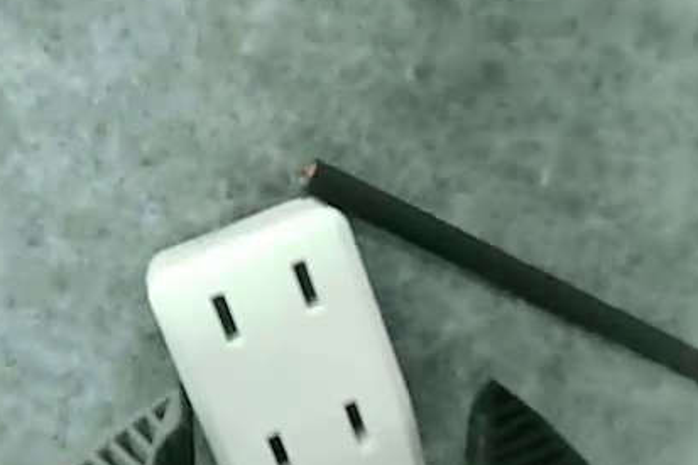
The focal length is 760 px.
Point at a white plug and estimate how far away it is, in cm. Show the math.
Pixel: (264, 305)
Endpoints: (205, 429), (392, 355)
Apparent size = √((392 − 205)² + (429 − 355)²) = 201 px
True size ≈ 2.9 cm
Distance = focal length × true size / apparent size = 760 × 2.9 / 201 = 11.0 cm
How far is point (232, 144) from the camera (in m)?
0.120
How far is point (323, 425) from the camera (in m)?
0.109
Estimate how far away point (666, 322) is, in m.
0.135
